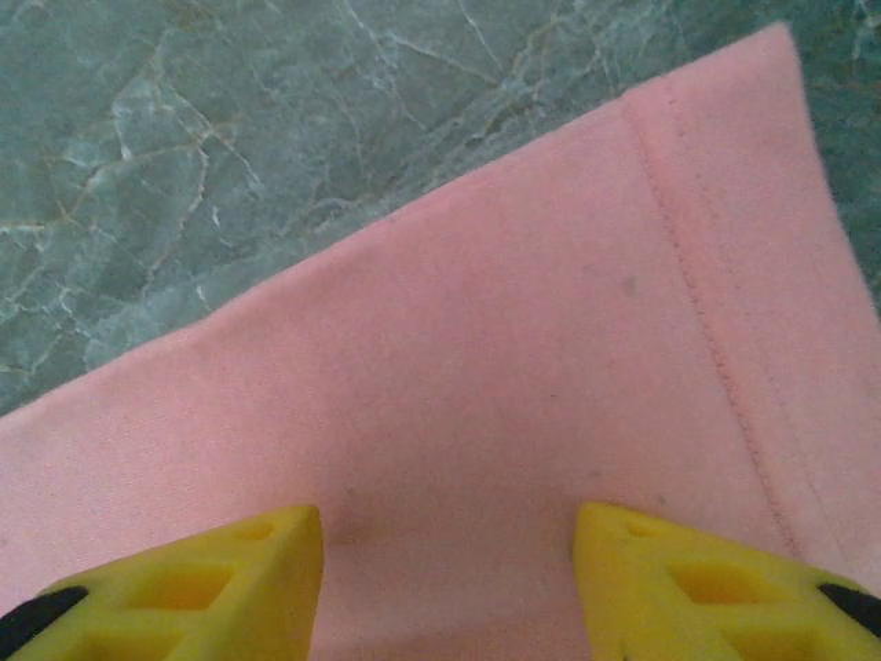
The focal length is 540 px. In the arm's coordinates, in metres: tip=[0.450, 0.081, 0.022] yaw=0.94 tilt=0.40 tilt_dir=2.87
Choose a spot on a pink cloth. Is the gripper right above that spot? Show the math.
Pink cloth: at (625, 316)
Where the gripper would land: (450, 521)
Offset right in the picture ≈ 0.030 m
Offset up in the picture ≈ 0.037 m
Picture right, in the arm's axes = (cos(yaw), sin(yaw)) = (cos(0.94), sin(0.94)) = (0.590, 0.808)
Picture up, in the arm's axes = (-sin(yaw), cos(yaw)) = (-0.808, 0.590)
Move = offset right * picture right + offset up * picture up = 0.030 * (0.590, 0.808) + 0.037 * (-0.808, 0.590) = (-0.012, 0.046) m
Target = tip + move = (0.450, 0.081) + (-0.012, 0.046) = (0.438, 0.127) m
Length of the move = sqrt((-0.012)^2 + 0.046^2) = 0.048 m
Lined up (within 0.02 m)? 0.048 >= 0.02, so no
